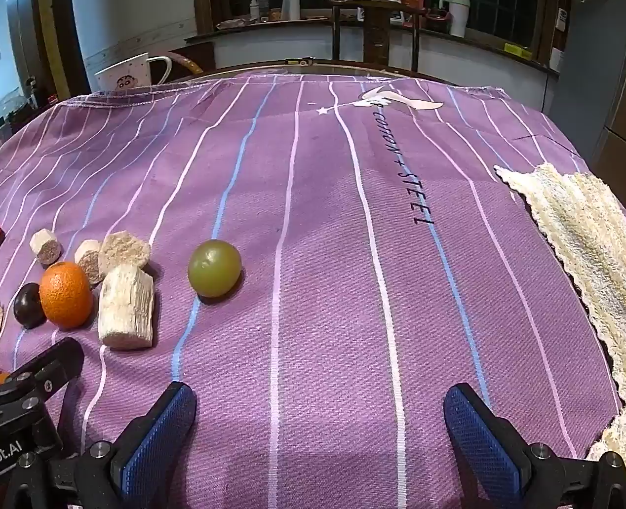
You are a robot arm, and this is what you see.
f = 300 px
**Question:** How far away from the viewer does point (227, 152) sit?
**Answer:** Around 0.242 metres.

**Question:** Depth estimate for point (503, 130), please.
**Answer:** 0.313 metres from the camera.

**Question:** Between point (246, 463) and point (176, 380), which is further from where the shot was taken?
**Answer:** My answer is point (176, 380).

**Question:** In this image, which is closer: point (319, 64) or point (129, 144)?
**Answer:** Point (129, 144), I think.

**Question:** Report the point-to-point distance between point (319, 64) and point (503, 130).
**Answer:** 0.596 metres

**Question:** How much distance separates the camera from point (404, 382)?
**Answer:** Maybe 0.108 metres.

